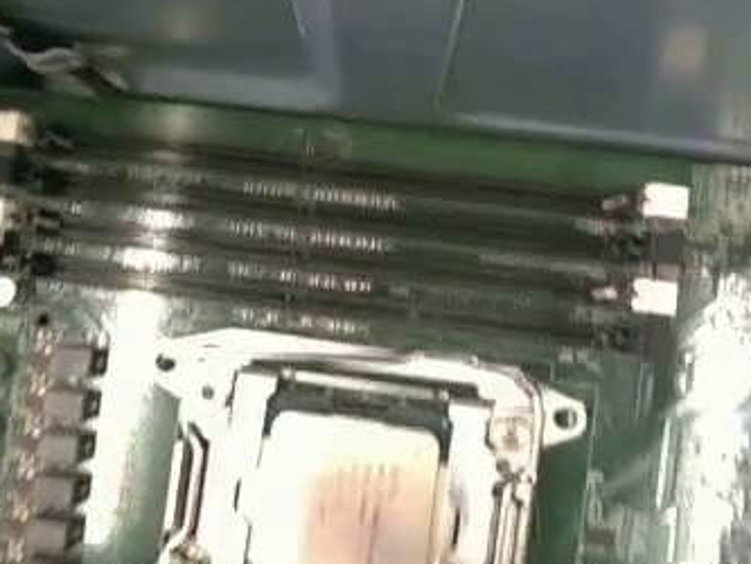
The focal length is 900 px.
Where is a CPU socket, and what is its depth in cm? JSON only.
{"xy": [334, 463], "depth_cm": 20.5}
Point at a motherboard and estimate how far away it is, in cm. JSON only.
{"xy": [145, 368], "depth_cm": 21.8}
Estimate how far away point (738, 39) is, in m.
0.14
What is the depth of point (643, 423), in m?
0.21
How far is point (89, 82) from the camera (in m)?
0.22
